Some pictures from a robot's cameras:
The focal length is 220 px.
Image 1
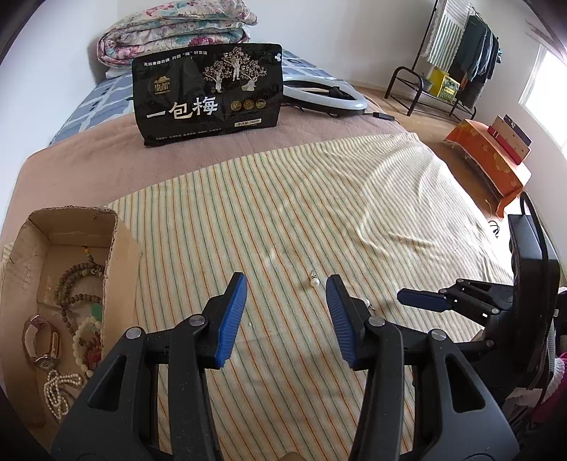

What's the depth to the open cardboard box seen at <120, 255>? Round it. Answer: roughly 14 centimetres
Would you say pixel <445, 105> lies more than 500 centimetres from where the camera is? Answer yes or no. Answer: no
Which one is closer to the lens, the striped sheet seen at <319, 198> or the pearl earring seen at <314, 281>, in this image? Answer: the pearl earring
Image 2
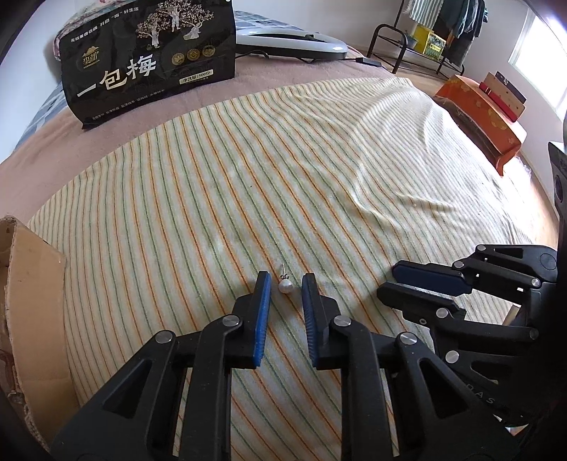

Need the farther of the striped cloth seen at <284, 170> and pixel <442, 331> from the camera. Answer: the striped cloth seen at <284, 170>
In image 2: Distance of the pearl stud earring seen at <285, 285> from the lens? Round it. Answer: roughly 12 centimetres
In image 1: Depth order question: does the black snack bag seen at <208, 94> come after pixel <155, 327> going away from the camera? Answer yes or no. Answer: yes
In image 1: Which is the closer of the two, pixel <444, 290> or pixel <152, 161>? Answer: pixel <444, 290>
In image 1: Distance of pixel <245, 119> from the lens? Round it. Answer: roughly 32 centimetres
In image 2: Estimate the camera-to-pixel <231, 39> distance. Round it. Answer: roughly 20 centimetres
